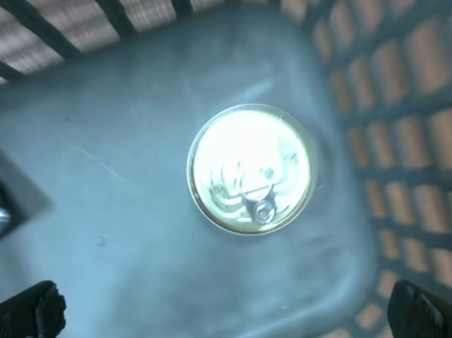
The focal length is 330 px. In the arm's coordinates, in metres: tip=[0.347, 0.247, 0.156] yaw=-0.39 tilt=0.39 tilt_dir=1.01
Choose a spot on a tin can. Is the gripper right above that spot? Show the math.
Tin can: at (253, 157)
Where the gripper would land: (212, 227)
Error right in the image ≈ 0.023 m
Error up in the image ≈ 0.041 m
Image right, in the arm's axes = (cos(yaw), sin(yaw)) = (cos(-0.39), sin(-0.39)) = (0.925, -0.380)
Image up, in the arm's axes = (-sin(yaw), cos(yaw)) = (0.380, 0.925)
Move = error right × image right + error up × image up = 0.023 × (0.925, -0.380) + 0.041 × (0.380, 0.925) = (0.037, 0.029) m
Target = tip + move = (0.347, 0.247) + (0.037, 0.029) = (0.384, 0.276) m
Length of the move = √(0.037² + 0.029²) = 0.047 m
Lined up (within 0.02 m)? 0.047 ≥ 0.02, so no
